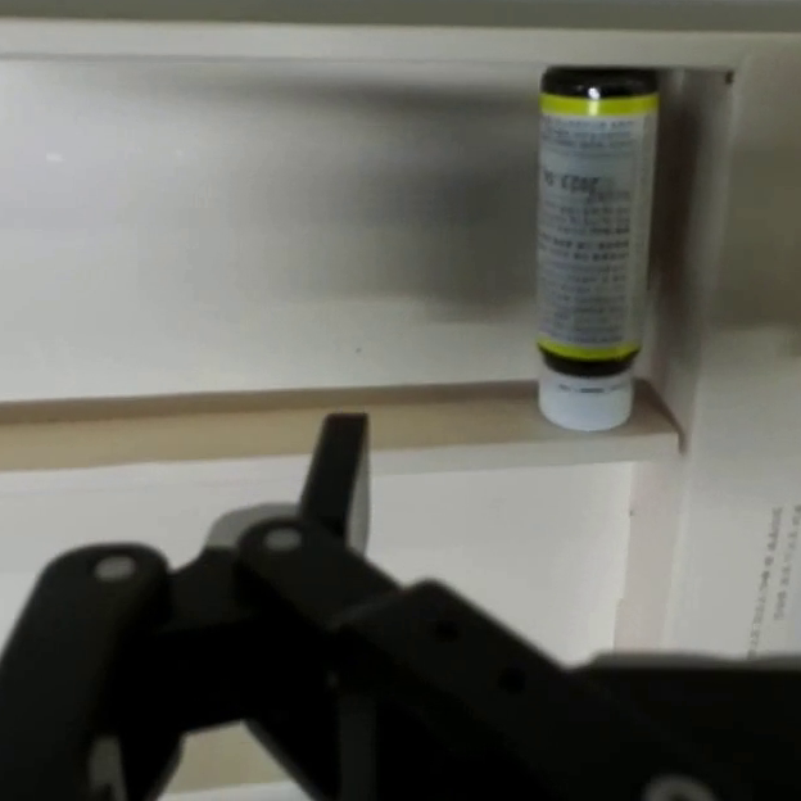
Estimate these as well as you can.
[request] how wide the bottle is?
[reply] Close to 2.3 centimetres.
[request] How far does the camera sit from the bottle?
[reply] The camera is 18.6 centimetres from the bottle.
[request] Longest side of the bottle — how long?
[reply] Looks like 7.9 centimetres.
